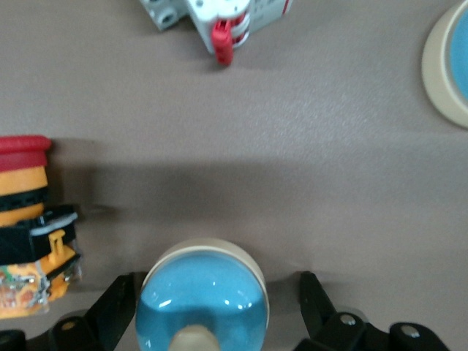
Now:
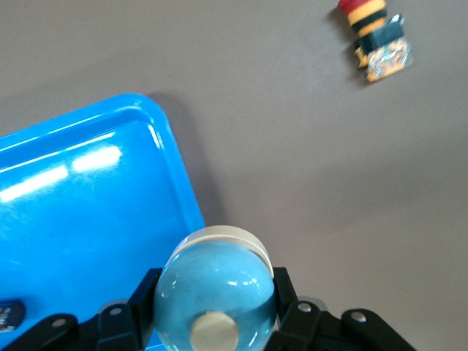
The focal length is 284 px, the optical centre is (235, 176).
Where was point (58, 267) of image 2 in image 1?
out of view
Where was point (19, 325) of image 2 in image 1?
out of view
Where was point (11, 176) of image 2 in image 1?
out of view
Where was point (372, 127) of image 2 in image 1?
out of view
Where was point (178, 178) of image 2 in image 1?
out of view
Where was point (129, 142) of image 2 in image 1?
out of view
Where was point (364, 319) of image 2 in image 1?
on the gripper
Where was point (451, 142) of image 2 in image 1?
out of view
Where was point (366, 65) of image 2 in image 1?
out of view
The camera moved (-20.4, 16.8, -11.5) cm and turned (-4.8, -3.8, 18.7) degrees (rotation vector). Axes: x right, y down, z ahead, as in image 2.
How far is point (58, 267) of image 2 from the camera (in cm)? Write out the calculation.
Same point in image 1: out of view, so can't triangulate
Depth ≈ 31.7 cm
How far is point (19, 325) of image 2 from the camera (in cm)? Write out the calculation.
Same point in image 1: out of view, so can't triangulate
Depth ≈ 31.9 cm
